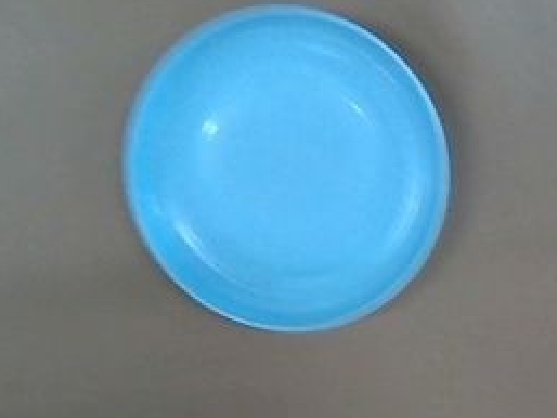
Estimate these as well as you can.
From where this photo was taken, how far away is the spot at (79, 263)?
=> Close to 23 inches.
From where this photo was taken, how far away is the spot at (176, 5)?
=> Close to 21 inches.
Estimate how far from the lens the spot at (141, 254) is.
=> I'd estimate 22 inches.
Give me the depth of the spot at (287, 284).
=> The camera is 22 inches from the spot at (287, 284).
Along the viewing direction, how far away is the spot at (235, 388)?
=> Around 22 inches.
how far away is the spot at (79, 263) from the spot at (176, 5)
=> About 7 inches.
